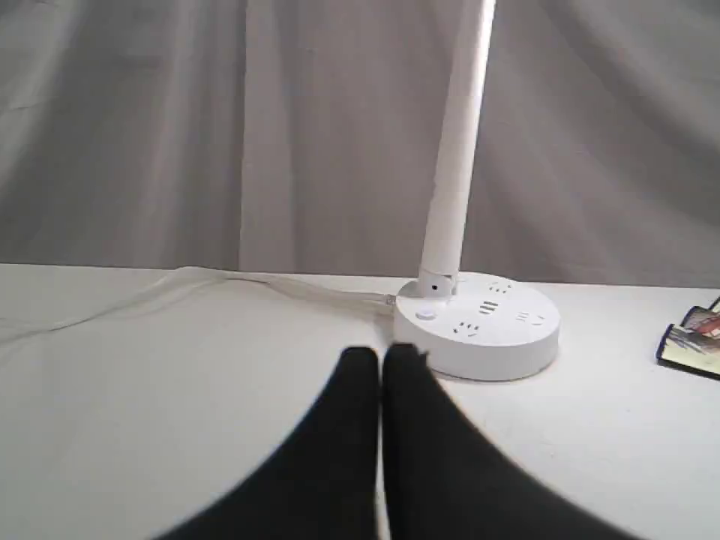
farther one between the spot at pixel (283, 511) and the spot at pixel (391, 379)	The spot at pixel (391, 379)
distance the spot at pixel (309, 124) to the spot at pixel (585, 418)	102.9 cm
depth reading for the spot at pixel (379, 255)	148.7 cm
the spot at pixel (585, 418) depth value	50.6 cm
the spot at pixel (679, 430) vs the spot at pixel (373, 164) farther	The spot at pixel (373, 164)
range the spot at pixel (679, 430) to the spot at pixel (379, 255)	101.7 cm
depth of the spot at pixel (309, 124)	140.7 cm
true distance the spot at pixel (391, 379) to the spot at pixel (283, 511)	3.8 cm
